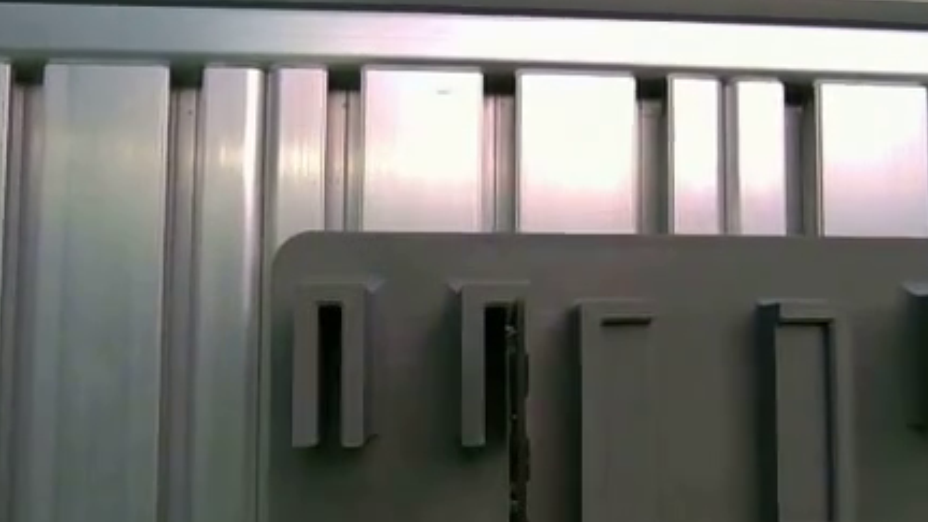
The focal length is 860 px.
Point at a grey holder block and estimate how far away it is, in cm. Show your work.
Position in the image: (802, 334)
Opposite edges: (761, 426), (853, 424)
Size in the image = sqrt((853 - 761)^2 + (426 - 424)^2) = 92 px
Real size: about 2.1 cm
Distance from the camera = focal length * real size / size in the image = 860 * 2.1 / 92 = 19.6 cm
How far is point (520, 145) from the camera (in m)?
0.216
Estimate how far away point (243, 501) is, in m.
0.206
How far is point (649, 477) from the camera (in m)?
0.198
